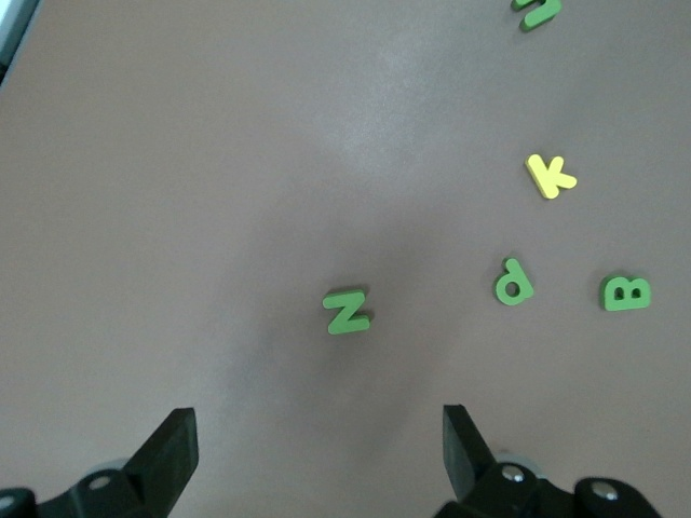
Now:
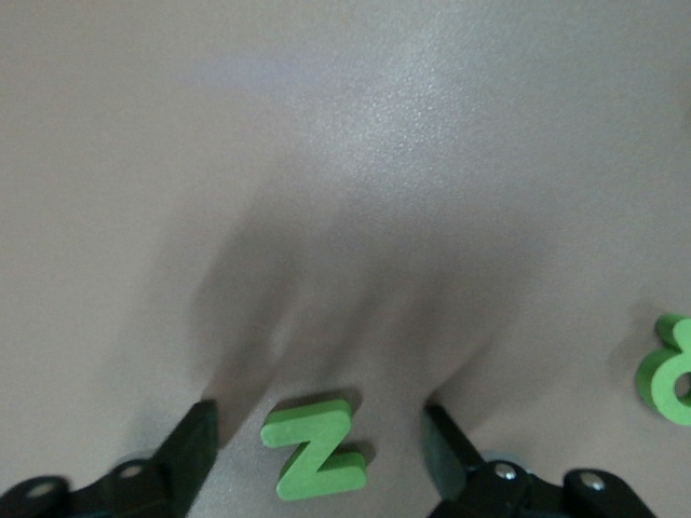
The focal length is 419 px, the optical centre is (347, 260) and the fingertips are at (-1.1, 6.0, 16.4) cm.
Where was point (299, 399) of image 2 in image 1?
[340, 288]
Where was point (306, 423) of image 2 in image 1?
[344, 297]
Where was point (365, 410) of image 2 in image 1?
[371, 295]
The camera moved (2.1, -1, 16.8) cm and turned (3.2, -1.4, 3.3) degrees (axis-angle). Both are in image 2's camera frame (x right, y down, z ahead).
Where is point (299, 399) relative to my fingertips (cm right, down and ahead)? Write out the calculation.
In image 1: (340, 288)
Lens distortion: small
With the camera's turn undone = (340, 288) rotated by (-3.2, 1.4, -3.3) degrees = (353, 312)
Disparity in y = 312 - 399 = -87 px
Pixels from centre = 312 - 260 = 52 px
Depth = (focal length * move down - pixels from centre * move ahead) / disparity = (419 * (-1) - 52 * 16.8) / (-87) = (-419 - 873.6) / (-87) = -1292.6 / (-87) = 14.9 cm
Right of the camera = (x - centre x) * depth / focal length = (299 - 347) * 14.9 / 419 = -1.7 cm
Down from the camera = (y - centre y) * depth / focal length = (399 - 260) * 14.9 / 419 = 4.9 cm
From the fingertips = (right, down, depth) - fingertips = (-1.7, 4.9, 14.9) - (-1.1, 6.0, 16.4) = (-0.6, -1.1, -1.5) cm
If I closed now, would that point be between the fingertips? maybe
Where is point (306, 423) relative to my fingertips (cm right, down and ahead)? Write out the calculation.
In image 1: (344, 297)
Lens distortion: small
With the camera's turn undone = (344, 297) rotated by (-3.2, 1.4, -3.3) degrees = (357, 321)
Disparity in y = 321 - 423 = -102 px
Pixels from centre = 321 - 260 = 61 px
Depth = (focal length * move down - pixels from centre * move ahead) / disparity = (419 * (-1) - 61 * 16.8) / (-102) = (-419 - 1024.8) / (-102) = -1443.8 / (-102) = 14.2 cm
Right of the camera = (x - centre x) * depth / focal length = (306 - 347) * 14.2 / 419 = -1.4 cm
Down from the camera = (y - centre y) * depth / focal length = (423 - 260) * 14.2 / 419 = 5.5 cm
From the fingertips = (right, down, depth) - fingertips = (-1.4, 5.5, 14.2) - (-1.1, 6.0, 16.4) = (-0.3, -0.5, -2.2) cm
If I closed now, would that point be between the fingertips? yes
